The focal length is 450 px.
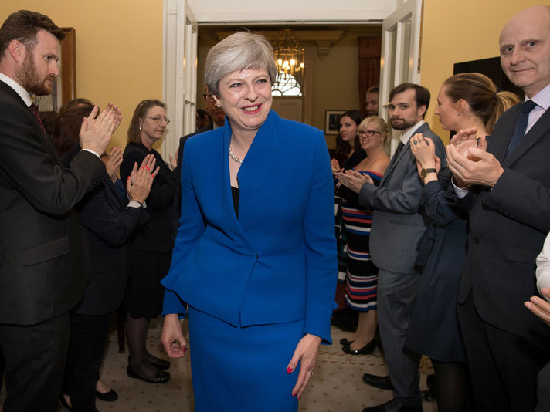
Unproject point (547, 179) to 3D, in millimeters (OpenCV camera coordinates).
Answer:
(928, -91, 1529)

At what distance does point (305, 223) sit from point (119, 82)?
3913mm

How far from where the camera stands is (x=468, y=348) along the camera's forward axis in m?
1.84

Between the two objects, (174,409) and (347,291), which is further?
(347,291)

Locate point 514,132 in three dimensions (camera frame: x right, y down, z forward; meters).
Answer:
(0.93, -0.29, 1.73)

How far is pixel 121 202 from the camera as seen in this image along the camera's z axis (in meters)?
2.67

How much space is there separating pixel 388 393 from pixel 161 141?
3.23m

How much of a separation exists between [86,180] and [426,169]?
63.6 inches

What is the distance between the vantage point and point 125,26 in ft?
15.1

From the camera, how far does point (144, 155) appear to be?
10.4ft

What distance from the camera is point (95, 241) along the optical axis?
226cm

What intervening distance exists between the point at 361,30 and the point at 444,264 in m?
8.46

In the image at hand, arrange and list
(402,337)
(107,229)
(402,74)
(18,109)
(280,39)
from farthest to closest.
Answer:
(280,39)
(402,74)
(402,337)
(107,229)
(18,109)

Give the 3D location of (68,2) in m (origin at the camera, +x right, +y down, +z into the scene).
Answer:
(-2.14, -2.11, 4.58)

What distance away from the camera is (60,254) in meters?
1.78

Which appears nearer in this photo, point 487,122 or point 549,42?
point 549,42

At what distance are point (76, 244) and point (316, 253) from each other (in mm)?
1099

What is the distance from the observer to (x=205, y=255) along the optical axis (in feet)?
4.90

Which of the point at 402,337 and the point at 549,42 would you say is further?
the point at 402,337

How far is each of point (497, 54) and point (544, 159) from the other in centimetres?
321

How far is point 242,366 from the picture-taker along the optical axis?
4.69 feet

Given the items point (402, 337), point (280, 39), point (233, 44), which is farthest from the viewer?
point (280, 39)

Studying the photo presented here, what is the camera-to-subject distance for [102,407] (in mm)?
2683
